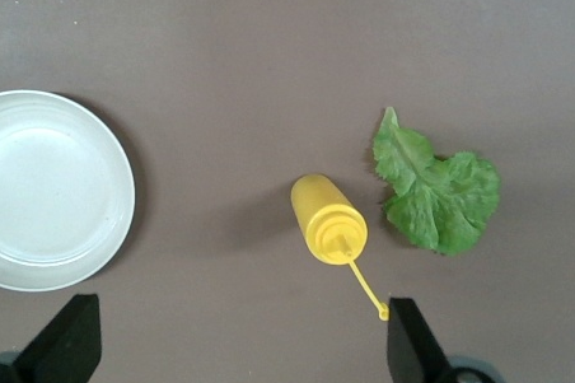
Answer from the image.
Does the green lettuce leaf fall inside the right half of the frame?
[A] no
[B] yes
[B] yes

Which image direction, left or right, takes a centred tool away from the green lettuce leaf?
[A] right
[B] left
[B] left

